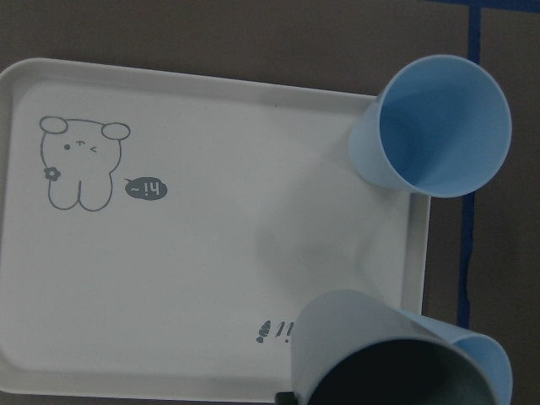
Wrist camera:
1. Of the two, the spot at <382, 287> and the spot at <488, 143>, which is closest to the camera?
The spot at <488, 143>.
2. How far from the camera would you say the spot at <174, 351> is? No need to be exact.
About 28 centimeters.
3. Estimate how far from the lens the spot at <511, 189> is. No need to be exact.
About 31 centimeters.
4. how far away is the spot at <511, 189> from the spot at <382, 287>
No need to be exact.
About 13 centimeters.
5. What's the range from the camera to the spot at <170, 180>? No need to be exact.
About 28 centimeters.
6. What distance is there between the spot at <170, 180> and the spot at <195, 41>? No need to be exact.
About 10 centimeters.
